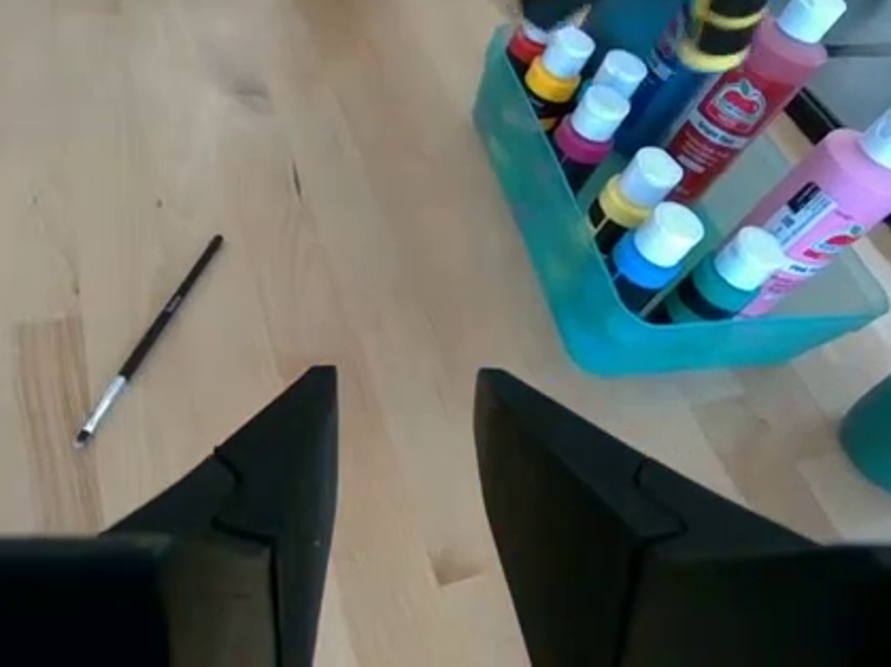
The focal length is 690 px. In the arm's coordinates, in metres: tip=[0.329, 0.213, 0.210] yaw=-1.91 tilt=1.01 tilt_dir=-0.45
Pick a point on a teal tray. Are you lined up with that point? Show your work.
Teal tray: pixel (619, 345)
Where the gripper would land if lowered vertically: (280, 644)
Error right in the image ~ 0.173 m
Error up in the image ~ 0.146 m
Image right, in the arm's axes = (cos(yaw), sin(yaw)) = (cos(-1.91), sin(-1.91)) = (-0.333, -0.943)
Image up, in the arm's axes = (-sin(yaw), cos(yaw)) = (0.943, -0.333)
Move = error right * image right + error up * image up = 0.173 * (-0.333, -0.943) + 0.146 * (0.943, -0.333) = (0.080, -0.212) m
Target = tip + move = (0.329, 0.213) + (0.080, -0.212) = (0.409, 0.001) m
Distance to move = sqrt(0.080**2 + (-0.212)**2) = 0.227 m
Lined up (within 0.02 m)? 0.227 >= 0.02, so no
